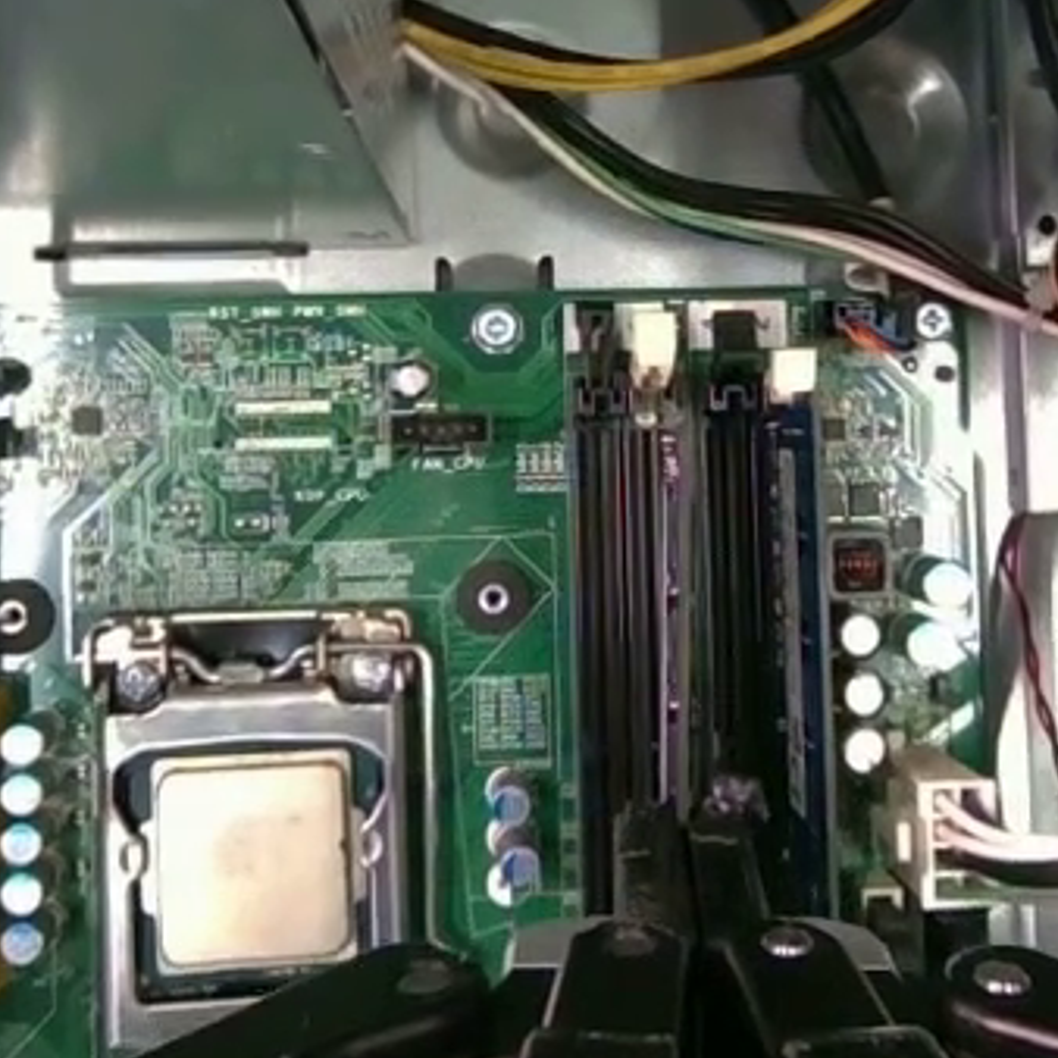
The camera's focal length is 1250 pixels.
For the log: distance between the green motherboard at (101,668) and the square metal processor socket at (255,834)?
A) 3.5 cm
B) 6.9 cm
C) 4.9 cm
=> A) 3.5 cm
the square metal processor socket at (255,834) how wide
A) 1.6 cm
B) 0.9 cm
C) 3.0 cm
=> C) 3.0 cm
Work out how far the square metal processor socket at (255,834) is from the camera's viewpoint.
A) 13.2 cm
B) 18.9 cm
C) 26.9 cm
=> B) 18.9 cm
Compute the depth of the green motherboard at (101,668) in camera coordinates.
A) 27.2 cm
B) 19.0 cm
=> B) 19.0 cm
